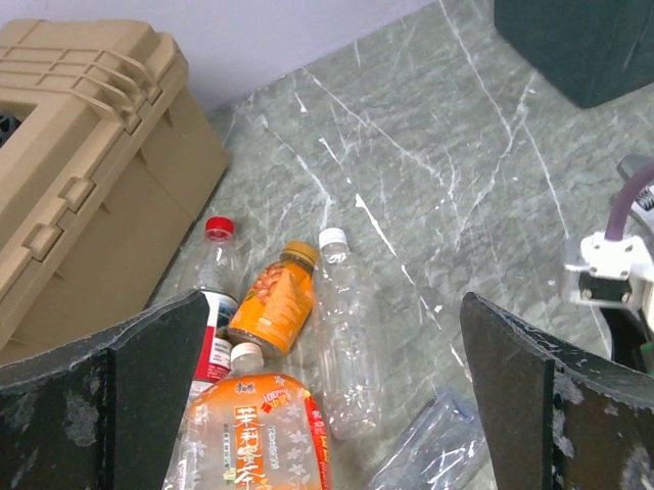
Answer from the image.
What distance is the surface at (208, 389) from the camera at, in cm? Number only. 37.3
What distance is the surface at (346, 353) from the camera at, in cm? Number only. 41.1
What distance is the surface at (569, 363) from the camera at, in cm? Number only. 8.3
What distance is the surface at (533, 102) from the camera at, in cm? Number only. 53.1
What distance is the surface at (354, 21) from the camera at, in cm? Number only. 66.6
What distance is the surface at (381, 100) from the camera at, in cm? Number only. 60.4
